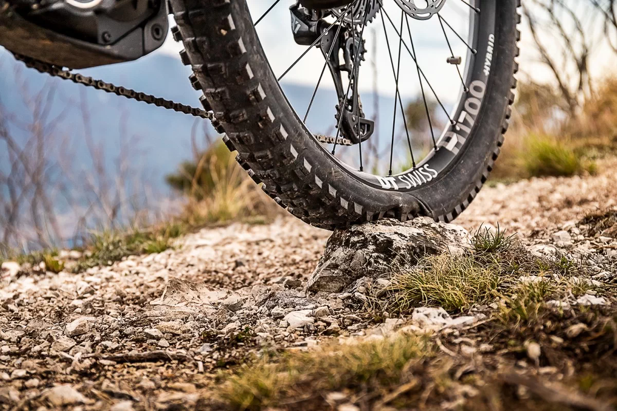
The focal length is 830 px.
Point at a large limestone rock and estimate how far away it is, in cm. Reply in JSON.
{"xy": [382, 250], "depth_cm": 109.3}
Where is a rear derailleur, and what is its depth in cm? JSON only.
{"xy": [332, 53], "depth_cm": 120.3}
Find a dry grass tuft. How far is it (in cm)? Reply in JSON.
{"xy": [475, 276], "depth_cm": 99.9}
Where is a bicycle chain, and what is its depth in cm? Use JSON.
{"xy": [113, 88], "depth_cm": 105.5}
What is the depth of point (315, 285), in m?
1.088
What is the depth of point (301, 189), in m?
1.051
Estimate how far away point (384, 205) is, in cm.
113.4
